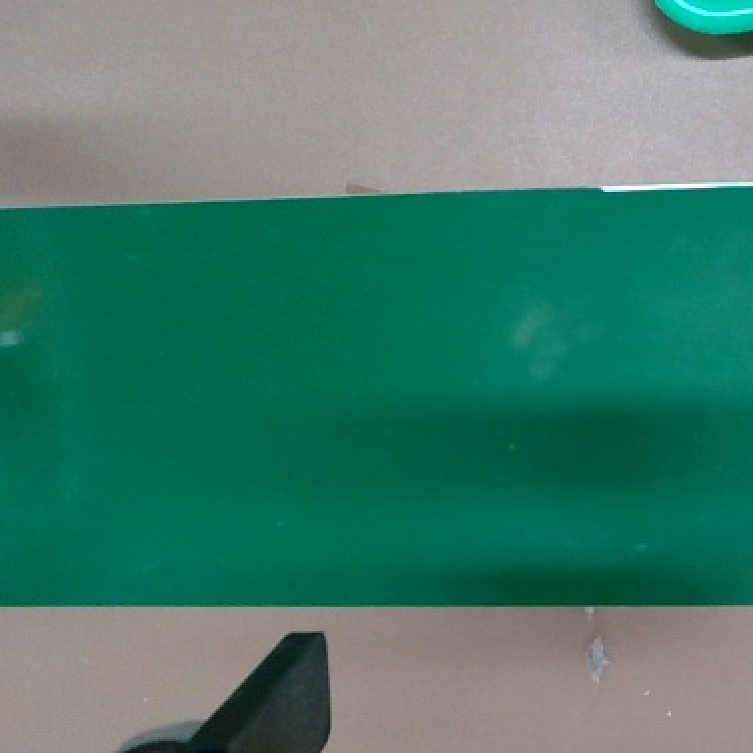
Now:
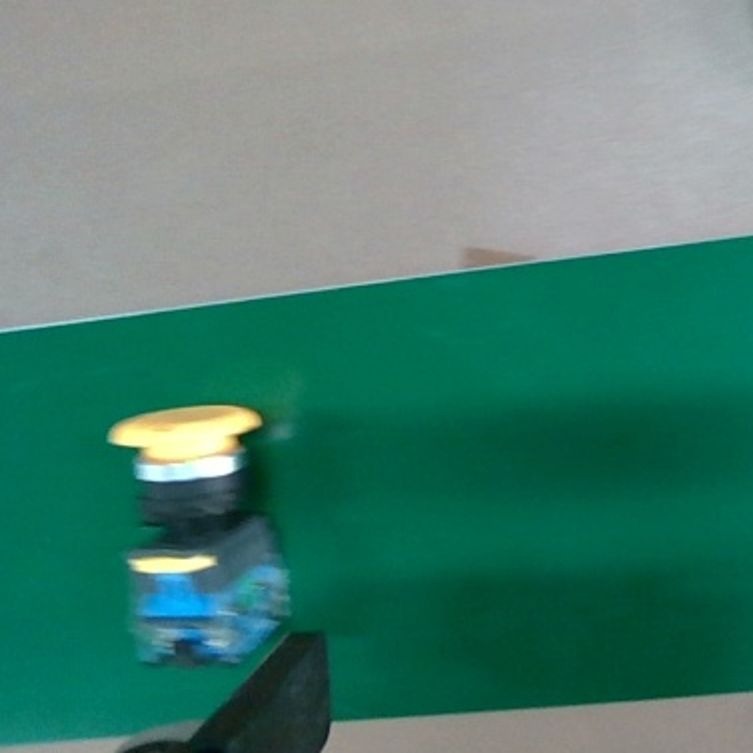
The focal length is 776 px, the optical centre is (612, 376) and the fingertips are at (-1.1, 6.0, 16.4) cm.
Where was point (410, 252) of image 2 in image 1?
[295, 183]
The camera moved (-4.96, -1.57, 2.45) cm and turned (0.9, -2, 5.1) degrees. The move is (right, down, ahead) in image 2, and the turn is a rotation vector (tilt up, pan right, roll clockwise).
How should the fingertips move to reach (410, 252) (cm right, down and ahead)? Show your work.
Match in image 1: (295, 183)
Lens distortion: small
Corrected for the turn = (295, 183) rotated by (-0.9, 2, -5.1) degrees = (312, 226)
Disparity in x = 312 - 410 = -98 px
Pixels from centre = 312 - 612 = -300 px
Depth = (focal length × move right - pixels from centre × move ahead) / disparity = (776 × (-4.96) - (-300) × 2.45) / (-98) = (-3848.96 - (-735)) / (-98) = -3113.96 / (-98) = 31.8 cm
Right of the camera = (x - centre x) × depth / focal length = (410 - 612) × 31.8 / 776 = -8.3 cm
Down from the camera = (y - centre y) × depth / focal length = (252 - 376) × 31.8 / 776 = -5.1 cm
From the fingertips = (right, down, depth) - fingertips = (-8.3, -5.1, 31.8) - (-1.1, 6.0, 16.4) = (-7.2, -11.1, 15.4) cm
If I closed now, would that point be between the fingertips? no
